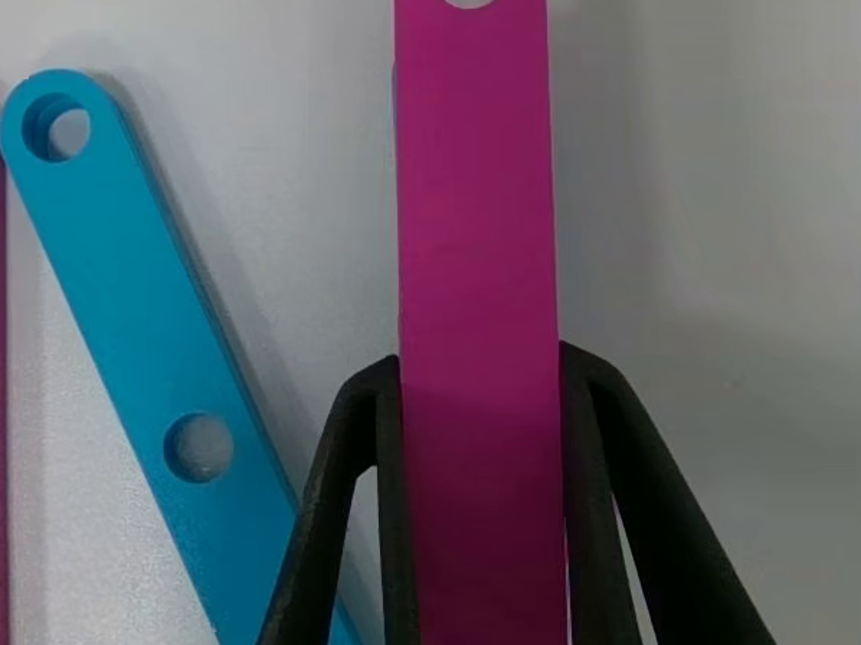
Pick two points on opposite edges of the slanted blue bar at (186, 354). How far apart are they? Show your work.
Physical size: about 2.0 cm
Endpoints: (106, 391), (233, 334)
Size in pixels = sqrt((233 - 106)^2 + (391 - 334)^2) = 139 px
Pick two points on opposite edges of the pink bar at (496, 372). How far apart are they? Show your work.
Physical size: about 2.0 cm
Endpoints: (400, 378), (560, 369)
Size in pixels = sqrt((560 - 400)^2 + (378 - 369)^2) = 160 px
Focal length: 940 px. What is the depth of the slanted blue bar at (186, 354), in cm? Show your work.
Distance from the camera = focal length * physical size / size in pixels = 940 * 2.0 / 139 = 13.5 cm
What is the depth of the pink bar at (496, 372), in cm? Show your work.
Distance from the camera = focal length * physical size / size in pixels = 940 * 2.0 / 160 = 11.8 cm
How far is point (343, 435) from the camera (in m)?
0.115
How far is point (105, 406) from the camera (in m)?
0.141
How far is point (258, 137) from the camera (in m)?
0.139
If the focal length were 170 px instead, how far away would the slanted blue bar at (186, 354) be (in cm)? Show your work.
Distance from the camera = focal length * physical size / size in pixels = 170 * 2.0 / 139 = 2.4 cm
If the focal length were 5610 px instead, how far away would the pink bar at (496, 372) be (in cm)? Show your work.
Distance from the camera = focal length * physical size / size in pixels = 5610 * 2.0 / 160 = 70.1 cm
